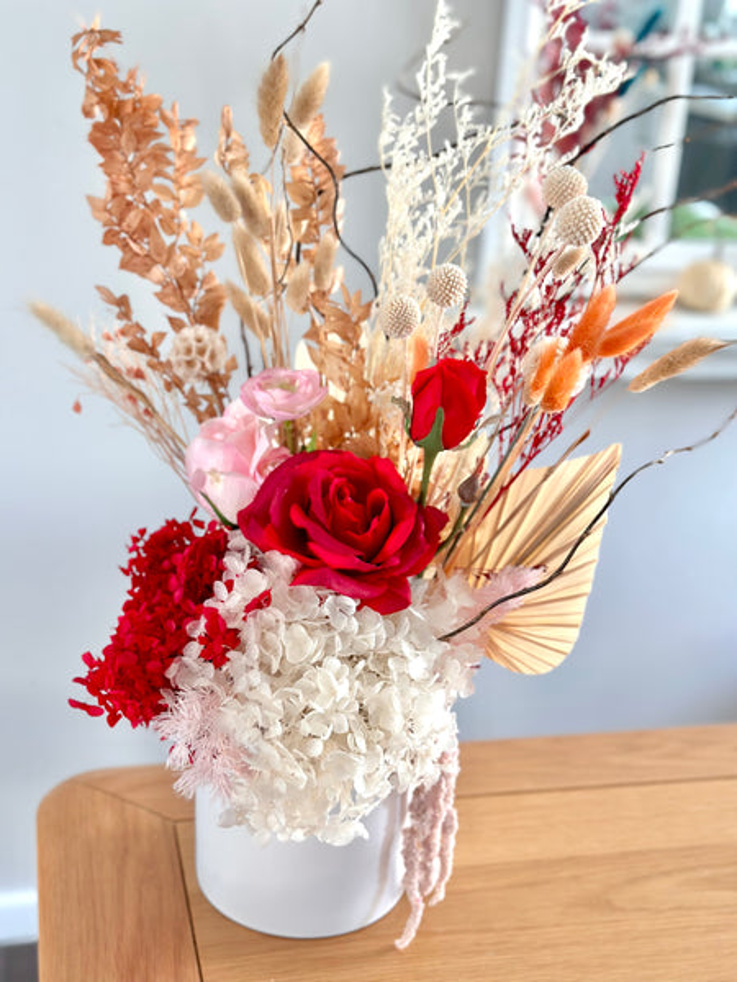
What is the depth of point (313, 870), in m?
0.824
